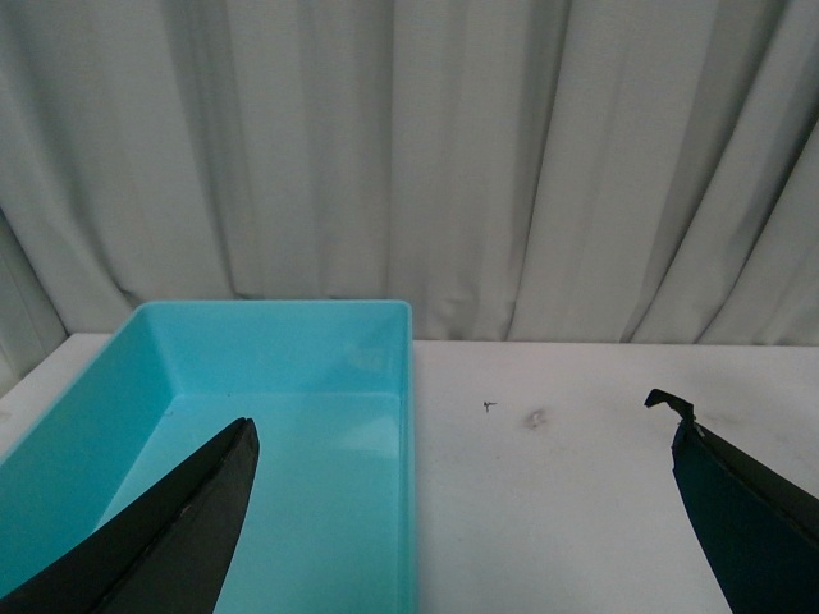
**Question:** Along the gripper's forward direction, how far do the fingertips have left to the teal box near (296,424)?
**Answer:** 10.8 in from the fingertips.

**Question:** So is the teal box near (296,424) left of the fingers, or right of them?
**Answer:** The teal box near (296,424)? left.

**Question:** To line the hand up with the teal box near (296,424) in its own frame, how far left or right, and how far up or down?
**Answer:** Move the gripper 4.4 in to the left and 9.8 in down.

